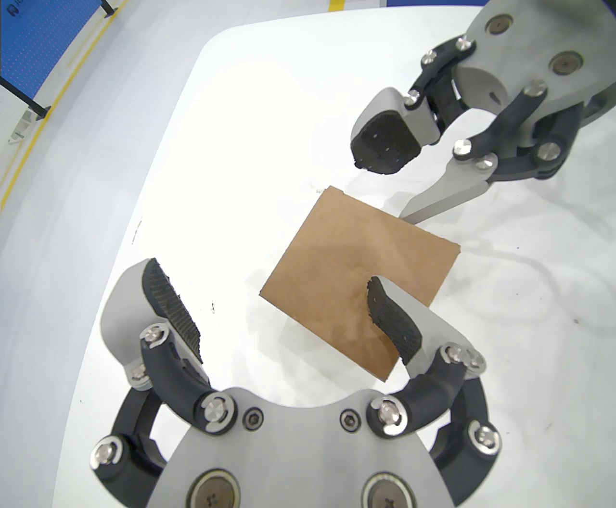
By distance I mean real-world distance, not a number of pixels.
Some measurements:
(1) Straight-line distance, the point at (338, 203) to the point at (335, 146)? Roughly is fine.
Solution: ~5 inches
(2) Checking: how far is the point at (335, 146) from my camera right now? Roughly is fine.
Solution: ~10 inches
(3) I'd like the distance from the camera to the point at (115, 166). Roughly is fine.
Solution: ~53 inches
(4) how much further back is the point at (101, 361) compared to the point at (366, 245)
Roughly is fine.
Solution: ~4 inches
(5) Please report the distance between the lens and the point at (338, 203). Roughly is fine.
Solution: ~6 inches
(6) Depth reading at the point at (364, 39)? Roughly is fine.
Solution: ~11 inches
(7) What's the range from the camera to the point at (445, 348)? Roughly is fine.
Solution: ~3 inches
